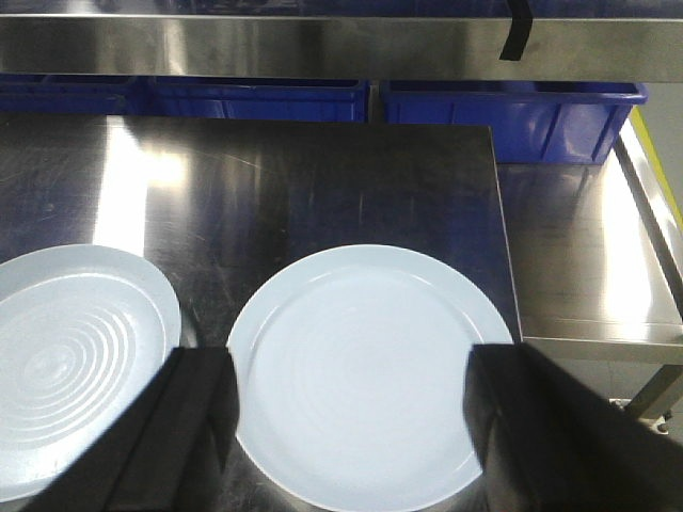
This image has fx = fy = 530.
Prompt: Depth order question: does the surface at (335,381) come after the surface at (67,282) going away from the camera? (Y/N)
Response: N.

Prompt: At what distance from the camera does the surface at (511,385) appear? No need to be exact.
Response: 10 cm.

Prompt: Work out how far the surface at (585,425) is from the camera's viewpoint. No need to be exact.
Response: 8 cm.

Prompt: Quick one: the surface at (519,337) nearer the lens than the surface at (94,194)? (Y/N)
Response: Y.

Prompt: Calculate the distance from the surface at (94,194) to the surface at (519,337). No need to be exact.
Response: 37 cm.

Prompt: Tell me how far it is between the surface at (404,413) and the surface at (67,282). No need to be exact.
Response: 27 cm.

